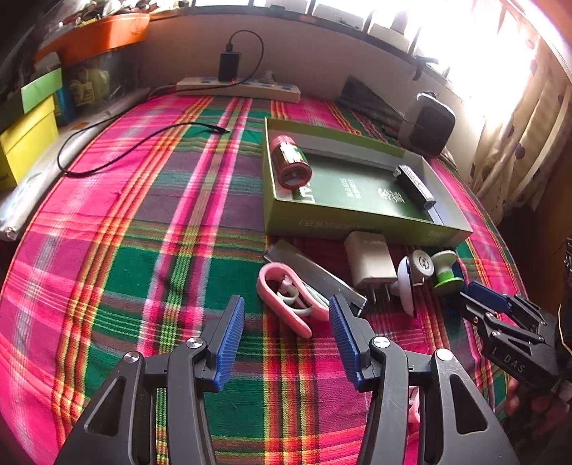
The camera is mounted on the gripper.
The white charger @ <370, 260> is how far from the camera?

Around 0.149 metres.

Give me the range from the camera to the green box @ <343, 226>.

Around 0.161 metres.

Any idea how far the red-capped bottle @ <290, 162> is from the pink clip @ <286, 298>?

Around 0.112 metres.

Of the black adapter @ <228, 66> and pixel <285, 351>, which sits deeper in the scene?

The black adapter @ <228, 66>.

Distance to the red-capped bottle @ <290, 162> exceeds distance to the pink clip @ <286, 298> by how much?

Around 0.050 metres.

